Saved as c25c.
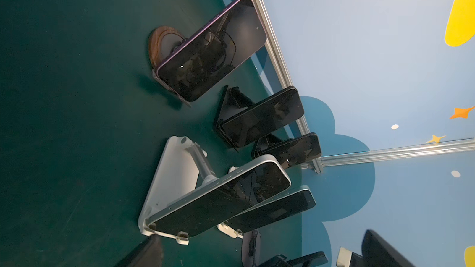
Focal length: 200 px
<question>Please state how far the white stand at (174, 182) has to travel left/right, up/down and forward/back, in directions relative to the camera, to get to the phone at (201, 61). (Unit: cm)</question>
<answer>Right 3.2 centimeters, up 14.0 centimeters, forward 0.4 centimeters</answer>
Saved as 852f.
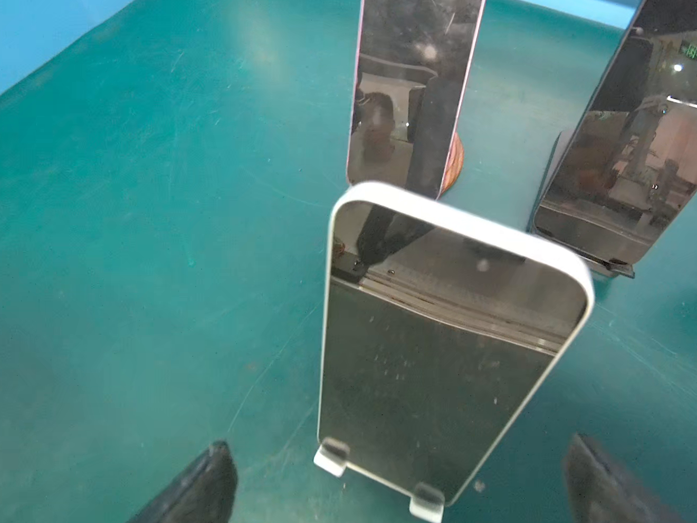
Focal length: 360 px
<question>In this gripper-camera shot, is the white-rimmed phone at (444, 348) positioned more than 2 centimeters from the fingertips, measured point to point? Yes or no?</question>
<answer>Yes</answer>
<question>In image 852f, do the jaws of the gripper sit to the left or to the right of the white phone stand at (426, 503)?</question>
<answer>Left</answer>
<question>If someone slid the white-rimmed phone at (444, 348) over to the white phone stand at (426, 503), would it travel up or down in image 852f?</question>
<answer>Down</answer>
